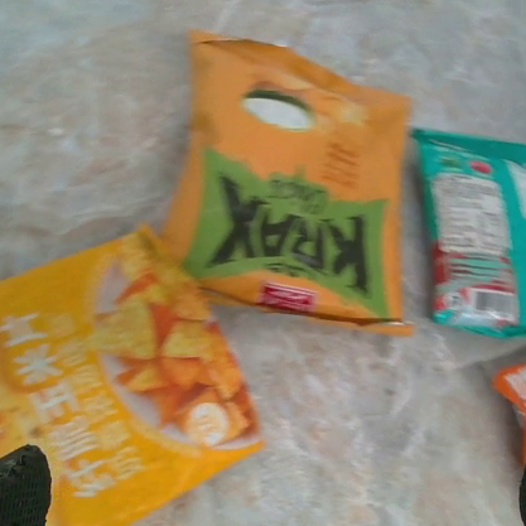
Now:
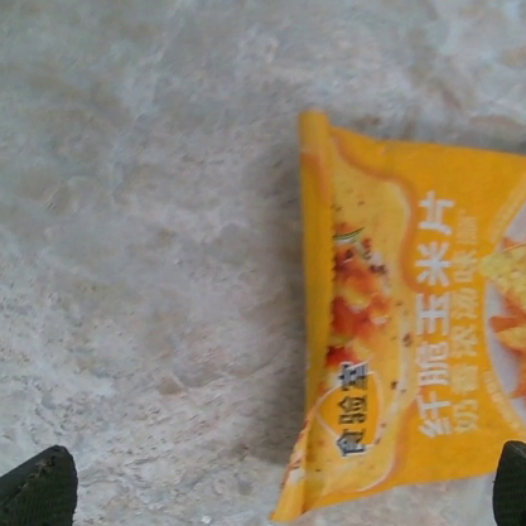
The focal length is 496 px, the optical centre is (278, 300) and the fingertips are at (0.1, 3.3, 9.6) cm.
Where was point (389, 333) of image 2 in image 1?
[10, 437]
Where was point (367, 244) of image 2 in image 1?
out of view
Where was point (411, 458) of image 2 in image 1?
[76, 522]
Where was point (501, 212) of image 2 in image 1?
[87, 298]
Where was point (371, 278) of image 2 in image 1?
out of view
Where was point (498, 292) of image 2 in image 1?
[113, 355]
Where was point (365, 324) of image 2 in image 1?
out of view
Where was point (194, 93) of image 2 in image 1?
out of view
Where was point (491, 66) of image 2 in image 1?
[66, 191]
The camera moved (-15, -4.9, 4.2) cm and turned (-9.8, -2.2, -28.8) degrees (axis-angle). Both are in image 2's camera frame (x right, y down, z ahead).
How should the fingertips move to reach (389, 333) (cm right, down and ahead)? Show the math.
Match in image 1: (10, 437)
Lens distortion: small
With the camera's turn undone = (10, 437) rotated by (9.8, 2.2, 28.8) degrees = (25, 215)
Parallax in x = 25 - 389 = -364 px
Pixels from centre = 25 - 278 = -253 px
Depth = (focal length · move right - pixels from centre · move ahead) / parallax = (496 · (-15) - (-253) · 4.2) / (-364) = (-7440 - (-1062.6)) / (-364) = -6377.4 / (-364) = 17.5 cm
Right of the camera = (x - centre x) · depth / focal length = (389 - 278) · 17.5 / 496 = 3.9 cm
Down from the camera = (y - centre y) · depth / focal length = (333 - 300) · 17.5 / 496 = 1.2 cm
Offset = (right, down, depth) - fingertips = (3.9, 1.2, 17.5) - (0.1, 3.3, 9.6) = (3.8, -2.1, 7.9) cm
Is that point where the fingertips would close? no
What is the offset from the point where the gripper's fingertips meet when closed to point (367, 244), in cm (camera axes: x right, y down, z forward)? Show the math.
Match in image 1: out of view, so can't triangulate
Depth ≈ 16.8 cm
Right of the camera = (x - centre x) · depth / focal length = (367 - 278) · 16.8 / 496 = 3.0 cm
Down from the camera = (y - centre y) · depth / focal length = (244 - 300) · 16.8 / 496 = -1.9 cm
Offset = (right, down, depth) - fingertips = (3.0, -1.9, 16.8) - (0.1, 3.3, 9.6) = (2.9, -5.2, 7.2) cm
Is that point where the fingertips would close? no
